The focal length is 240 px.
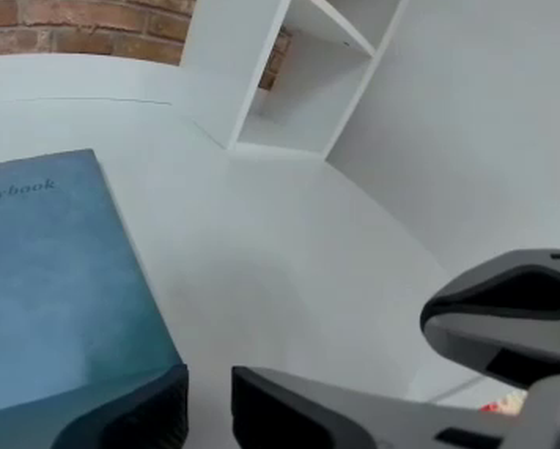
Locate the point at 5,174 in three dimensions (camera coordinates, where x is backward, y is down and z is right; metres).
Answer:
(-0.103, -0.047, -0.200)

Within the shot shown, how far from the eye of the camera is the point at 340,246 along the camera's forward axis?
30.1 centimetres

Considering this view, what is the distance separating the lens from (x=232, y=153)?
14.31 inches

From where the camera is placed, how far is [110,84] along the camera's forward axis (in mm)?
340

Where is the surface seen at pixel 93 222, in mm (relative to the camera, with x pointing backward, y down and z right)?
(-124, -4, -120)

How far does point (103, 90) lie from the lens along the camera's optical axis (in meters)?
0.33

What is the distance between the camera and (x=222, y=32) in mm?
326

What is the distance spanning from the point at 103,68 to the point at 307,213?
1.420ft

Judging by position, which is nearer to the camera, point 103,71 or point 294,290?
point 294,290

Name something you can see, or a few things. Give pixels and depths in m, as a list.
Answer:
- notebook (14, 281): 0.075 m

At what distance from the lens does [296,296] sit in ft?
0.64

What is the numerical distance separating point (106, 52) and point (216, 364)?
580 mm

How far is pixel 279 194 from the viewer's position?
0.32 metres

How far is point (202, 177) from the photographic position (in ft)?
0.87

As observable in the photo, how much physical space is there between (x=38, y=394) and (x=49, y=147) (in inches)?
9.96

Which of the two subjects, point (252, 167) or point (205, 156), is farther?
point (252, 167)

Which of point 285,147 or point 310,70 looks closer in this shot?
point 285,147

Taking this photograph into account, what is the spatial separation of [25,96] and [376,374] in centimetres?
60.7
